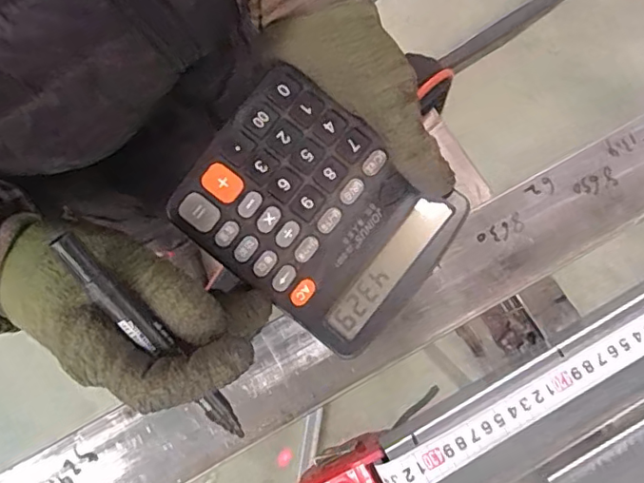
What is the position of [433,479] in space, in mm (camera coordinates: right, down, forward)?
(72, 153, 358)

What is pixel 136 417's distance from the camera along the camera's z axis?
0.435 meters

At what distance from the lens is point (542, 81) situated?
1.338m

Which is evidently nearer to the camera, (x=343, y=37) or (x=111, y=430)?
(x=343, y=37)

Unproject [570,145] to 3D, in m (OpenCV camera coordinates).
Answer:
(0.575, -0.221, 1.289)

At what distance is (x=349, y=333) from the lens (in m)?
0.323

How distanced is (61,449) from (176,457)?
0.088 metres

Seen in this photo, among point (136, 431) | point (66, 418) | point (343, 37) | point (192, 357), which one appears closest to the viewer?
point (192, 357)

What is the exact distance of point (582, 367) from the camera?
0.372m

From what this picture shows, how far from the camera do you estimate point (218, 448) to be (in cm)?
42.8

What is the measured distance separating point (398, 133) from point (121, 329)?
0.175m

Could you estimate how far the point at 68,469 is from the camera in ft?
1.392

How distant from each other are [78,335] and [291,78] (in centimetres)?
18.2

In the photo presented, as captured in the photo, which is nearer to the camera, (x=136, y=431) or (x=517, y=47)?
(x=136, y=431)

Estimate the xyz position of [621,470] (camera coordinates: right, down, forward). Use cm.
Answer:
(19.4, 14.8, 36.1)

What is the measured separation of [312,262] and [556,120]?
1169mm

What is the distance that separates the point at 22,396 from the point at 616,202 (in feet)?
4.307

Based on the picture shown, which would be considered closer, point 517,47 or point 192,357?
point 192,357

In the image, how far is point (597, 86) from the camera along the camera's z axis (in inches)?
52.47

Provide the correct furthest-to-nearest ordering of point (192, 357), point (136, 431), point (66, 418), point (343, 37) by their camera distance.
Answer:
point (66, 418)
point (136, 431)
point (343, 37)
point (192, 357)

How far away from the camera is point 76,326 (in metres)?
0.276

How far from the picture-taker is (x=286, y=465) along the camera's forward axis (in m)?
1.203

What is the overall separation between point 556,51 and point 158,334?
135.8cm
